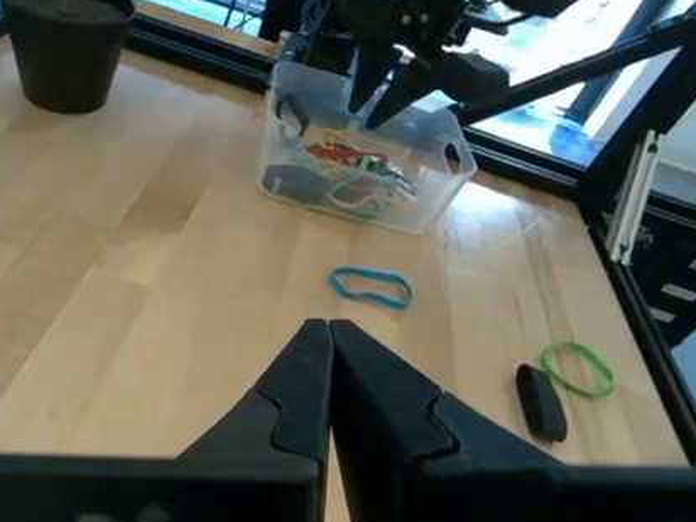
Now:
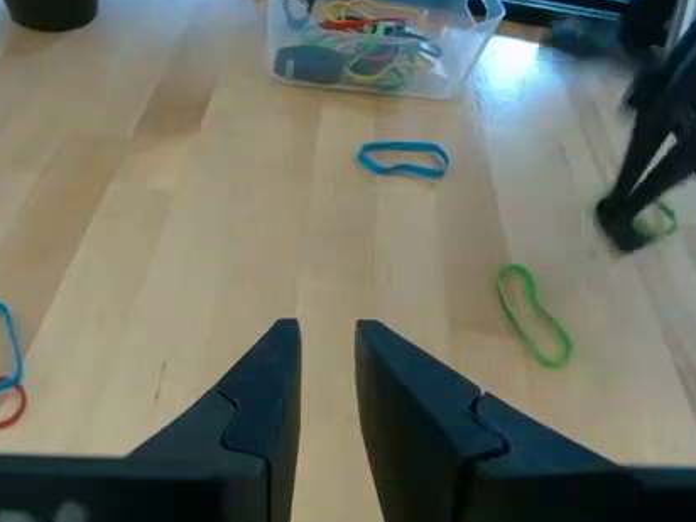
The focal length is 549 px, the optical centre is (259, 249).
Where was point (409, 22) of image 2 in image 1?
[391, 159]
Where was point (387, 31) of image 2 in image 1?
[370, 165]
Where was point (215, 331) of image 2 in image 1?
[168, 437]
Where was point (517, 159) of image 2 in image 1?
[476, 302]
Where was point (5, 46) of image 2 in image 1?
[13, 120]
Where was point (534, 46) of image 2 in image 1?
[500, 196]
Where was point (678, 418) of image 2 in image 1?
out of view
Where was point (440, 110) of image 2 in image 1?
[409, 244]
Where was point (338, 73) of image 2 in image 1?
[321, 196]
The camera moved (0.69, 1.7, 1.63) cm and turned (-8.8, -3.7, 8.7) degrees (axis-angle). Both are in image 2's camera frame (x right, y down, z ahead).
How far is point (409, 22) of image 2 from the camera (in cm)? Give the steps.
Same point in image 1: (391, 159)
Lens distortion: small
With the camera's turn undone = (391, 159) rotated by (8.8, 3.7, -8.7) degrees = (413, 44)
Shift in y = 44 - 22 = 22 px
Pixels from centre = 44 - 249 = -205 px
Depth = (focal length * move down - pixels from centre * move ahead) / shift = (549 * 1.7 - (-205) * 1.63) / 22 = (933.3 - (-334.15)) / 22 = 1267.45 / 22 = 57.6 cm
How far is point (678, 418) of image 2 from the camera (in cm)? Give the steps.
Same point in image 1: out of view, so can't triangulate
Depth ≈ 31.5 cm
